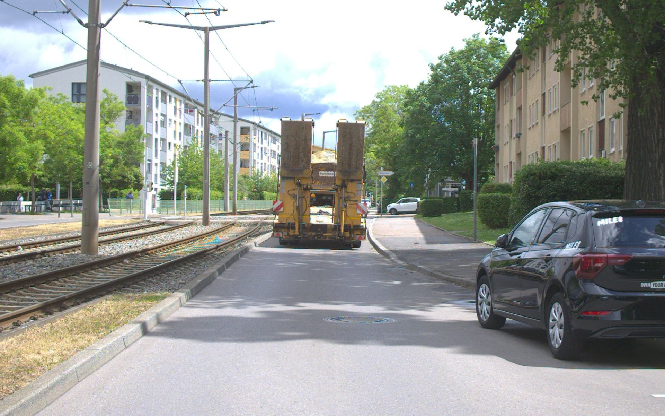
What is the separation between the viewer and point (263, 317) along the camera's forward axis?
47.6 ft

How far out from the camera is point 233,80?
5883 cm

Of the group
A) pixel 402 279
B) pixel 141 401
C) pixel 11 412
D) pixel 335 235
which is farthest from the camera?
pixel 335 235

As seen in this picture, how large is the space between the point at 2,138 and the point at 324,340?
51.5 metres

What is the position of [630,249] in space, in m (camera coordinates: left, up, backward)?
(-2.60, -0.39, -10.26)

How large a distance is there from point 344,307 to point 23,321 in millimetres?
4201

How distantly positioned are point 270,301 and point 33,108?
49690mm

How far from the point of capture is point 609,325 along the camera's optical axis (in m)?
10.2

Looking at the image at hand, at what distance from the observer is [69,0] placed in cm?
2826

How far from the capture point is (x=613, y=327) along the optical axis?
33.2 ft

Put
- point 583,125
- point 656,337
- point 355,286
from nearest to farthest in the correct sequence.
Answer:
point 656,337
point 355,286
point 583,125

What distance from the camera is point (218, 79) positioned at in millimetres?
58479

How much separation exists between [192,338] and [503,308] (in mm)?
3454

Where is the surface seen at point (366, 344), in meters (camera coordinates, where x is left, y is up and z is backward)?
(-0.36, -1.40, -11.92)

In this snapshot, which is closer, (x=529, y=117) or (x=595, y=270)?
(x=595, y=270)

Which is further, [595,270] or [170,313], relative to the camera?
[170,313]

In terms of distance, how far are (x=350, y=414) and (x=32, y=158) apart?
56032 millimetres

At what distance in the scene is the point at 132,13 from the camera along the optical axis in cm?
2826

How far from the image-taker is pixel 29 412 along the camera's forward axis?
7.62m

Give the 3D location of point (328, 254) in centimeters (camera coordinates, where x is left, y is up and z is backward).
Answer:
(5, -124, -2946)

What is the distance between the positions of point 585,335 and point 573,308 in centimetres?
37

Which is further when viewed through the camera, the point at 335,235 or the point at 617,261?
the point at 335,235

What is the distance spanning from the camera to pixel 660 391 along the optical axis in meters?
9.19
